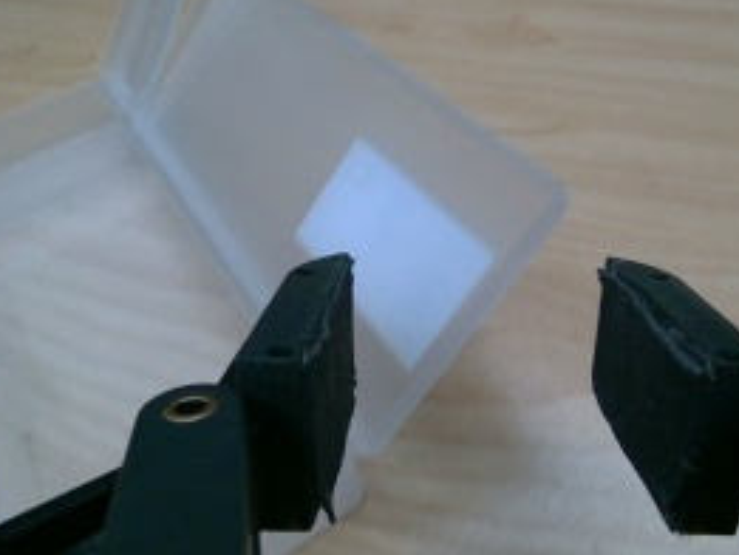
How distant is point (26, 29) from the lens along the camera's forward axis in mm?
351

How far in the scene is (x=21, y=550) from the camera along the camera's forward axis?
0.209 feet

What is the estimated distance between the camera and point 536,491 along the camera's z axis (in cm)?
14.2

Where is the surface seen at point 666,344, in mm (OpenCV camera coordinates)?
(39, 9, 76)

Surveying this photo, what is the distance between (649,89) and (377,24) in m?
0.13

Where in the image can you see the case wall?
(451,250)

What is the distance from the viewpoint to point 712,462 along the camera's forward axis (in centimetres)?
7.1

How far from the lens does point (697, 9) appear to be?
26.6cm

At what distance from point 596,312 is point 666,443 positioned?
0.10m

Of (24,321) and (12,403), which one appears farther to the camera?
(24,321)

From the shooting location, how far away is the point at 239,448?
64 mm

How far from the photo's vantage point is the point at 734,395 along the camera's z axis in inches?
2.67

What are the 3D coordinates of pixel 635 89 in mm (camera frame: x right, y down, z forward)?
(106, -75, 235)

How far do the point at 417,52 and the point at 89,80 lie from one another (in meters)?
0.15

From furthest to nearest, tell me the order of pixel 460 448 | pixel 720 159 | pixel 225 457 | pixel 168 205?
pixel 168 205, pixel 720 159, pixel 460 448, pixel 225 457

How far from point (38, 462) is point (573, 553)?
5.47 inches

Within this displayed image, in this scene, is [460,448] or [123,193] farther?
[123,193]

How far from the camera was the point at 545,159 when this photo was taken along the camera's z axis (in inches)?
8.54
